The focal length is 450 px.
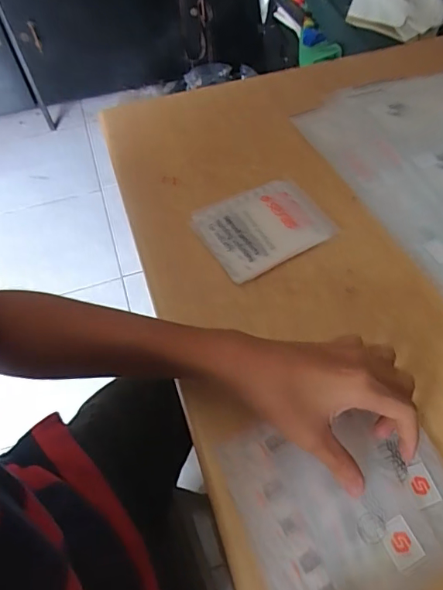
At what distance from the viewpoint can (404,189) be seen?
487mm

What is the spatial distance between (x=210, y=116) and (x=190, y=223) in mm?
190

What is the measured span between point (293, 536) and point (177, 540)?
0.31m

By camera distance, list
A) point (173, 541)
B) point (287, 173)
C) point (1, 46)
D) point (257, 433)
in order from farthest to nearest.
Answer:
point (1, 46)
point (173, 541)
point (287, 173)
point (257, 433)

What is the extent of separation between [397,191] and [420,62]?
27.2 centimetres

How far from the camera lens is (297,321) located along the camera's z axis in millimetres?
418

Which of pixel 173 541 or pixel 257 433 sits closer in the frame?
pixel 257 433

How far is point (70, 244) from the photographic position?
60.55 inches

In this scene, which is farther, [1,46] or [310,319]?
[1,46]

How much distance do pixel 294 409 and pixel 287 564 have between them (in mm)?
106

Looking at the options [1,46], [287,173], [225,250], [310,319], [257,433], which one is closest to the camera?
[257,433]

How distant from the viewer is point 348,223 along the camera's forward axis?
471mm

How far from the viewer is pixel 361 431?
0.34 m

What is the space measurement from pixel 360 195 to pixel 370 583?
1.192 ft

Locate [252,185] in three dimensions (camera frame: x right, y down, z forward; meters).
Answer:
(0.036, -0.127, 0.507)

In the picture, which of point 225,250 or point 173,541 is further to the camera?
point 173,541

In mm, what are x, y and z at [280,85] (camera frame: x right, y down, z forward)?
(85, -296, 614)

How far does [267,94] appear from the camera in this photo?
0.60 metres

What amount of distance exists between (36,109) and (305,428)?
181.2cm

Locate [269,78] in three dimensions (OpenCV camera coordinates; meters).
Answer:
(0.071, -0.312, 0.627)

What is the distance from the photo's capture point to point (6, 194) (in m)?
1.62

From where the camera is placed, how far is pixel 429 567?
29.6 centimetres

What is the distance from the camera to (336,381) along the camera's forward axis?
0.966ft
